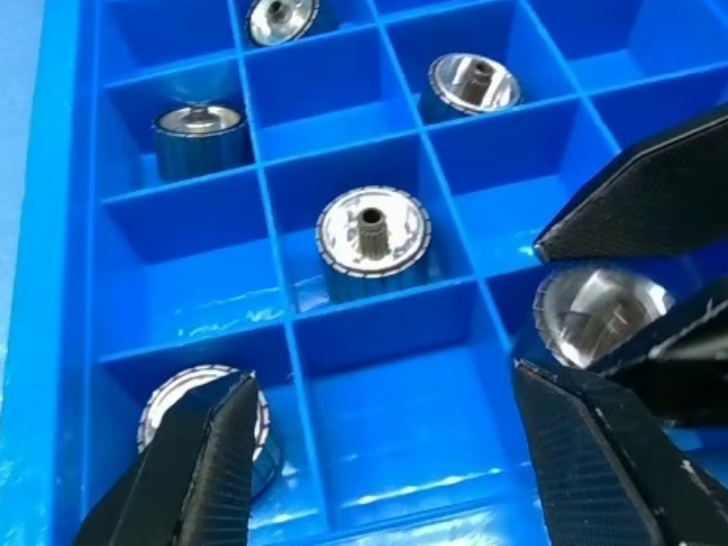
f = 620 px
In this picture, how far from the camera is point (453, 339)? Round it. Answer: The distance from the camera to point (453, 339) is 19 cm.
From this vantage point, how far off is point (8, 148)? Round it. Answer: Along the camera's viewing axis, point (8, 148) is 26 cm out.
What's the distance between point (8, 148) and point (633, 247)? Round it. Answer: Measured point to point, point (8, 148) and point (633, 247) are 25 cm apart.
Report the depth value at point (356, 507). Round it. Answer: The range from the camera to point (356, 507) is 16 cm.
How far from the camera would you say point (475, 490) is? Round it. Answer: The depth at point (475, 490) is 16 cm.
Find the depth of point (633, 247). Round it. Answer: In camera coordinates, point (633, 247) has a depth of 14 cm.
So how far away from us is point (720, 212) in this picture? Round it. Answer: The depth at point (720, 212) is 14 cm.
